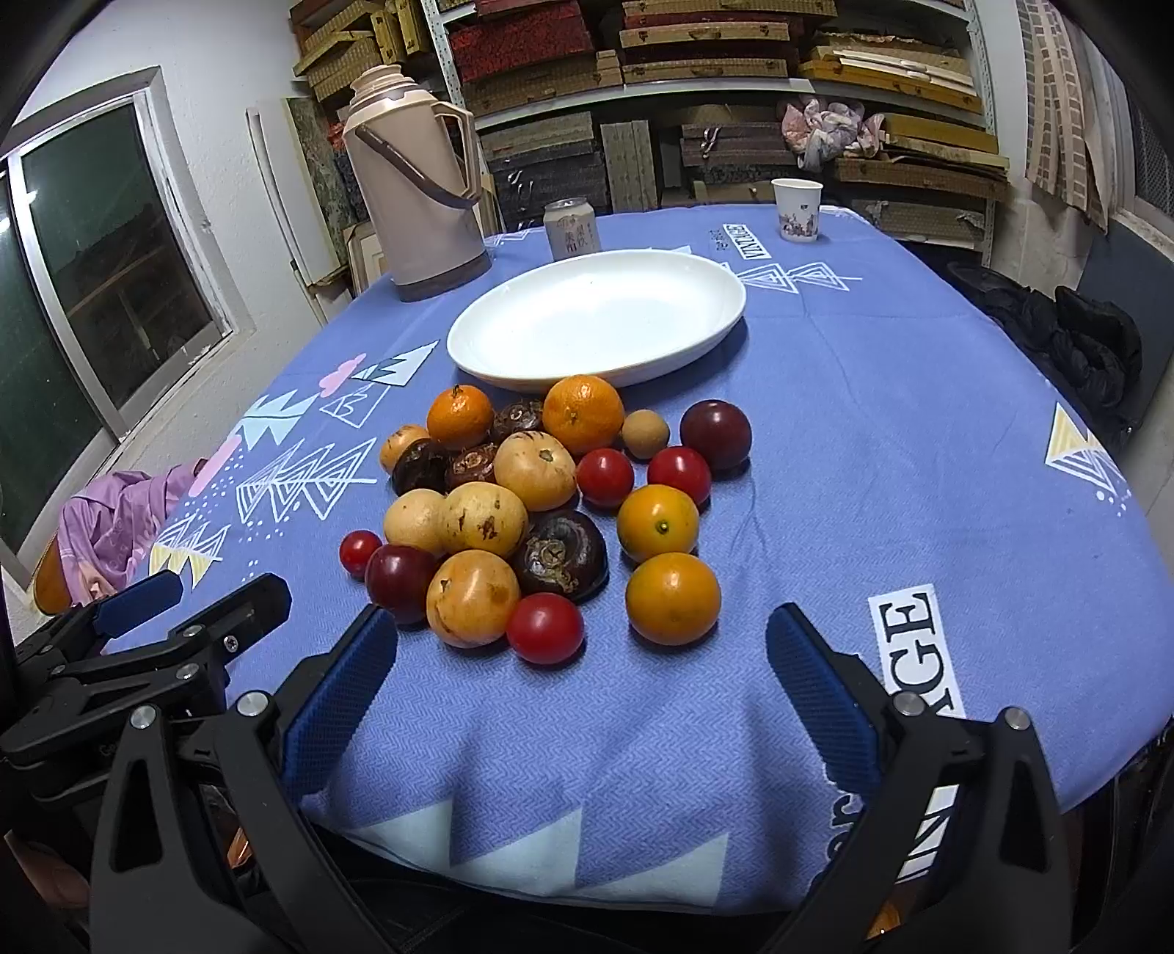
Prompt: Which way does the paper cup travel if it's shoved outward, away from the photo's middle, left or right?
A. right B. left
Response: A.

Prompt: To widen the gap between the red tomato at <544, 630> and the paper cup, which way in the picture should the red tomato at <544, 630> be slid, right or left?
A. right B. left
Response: B.

